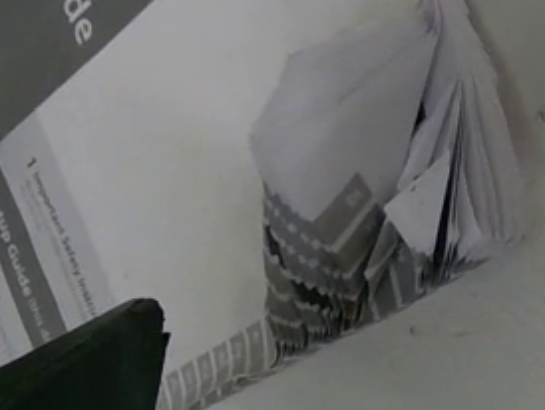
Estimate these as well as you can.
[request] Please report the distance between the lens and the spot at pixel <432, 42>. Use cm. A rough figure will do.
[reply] It's about 15 cm away.
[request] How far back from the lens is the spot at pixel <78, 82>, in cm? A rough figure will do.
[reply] 25 cm or so.
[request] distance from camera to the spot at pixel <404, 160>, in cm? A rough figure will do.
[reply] Roughly 14 cm from the viewpoint.
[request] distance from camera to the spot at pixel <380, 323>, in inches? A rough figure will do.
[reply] Depth: 8 in.
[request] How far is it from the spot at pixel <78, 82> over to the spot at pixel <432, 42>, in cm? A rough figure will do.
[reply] That's roughly 13 cm.
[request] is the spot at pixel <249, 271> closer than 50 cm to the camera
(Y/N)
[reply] Y
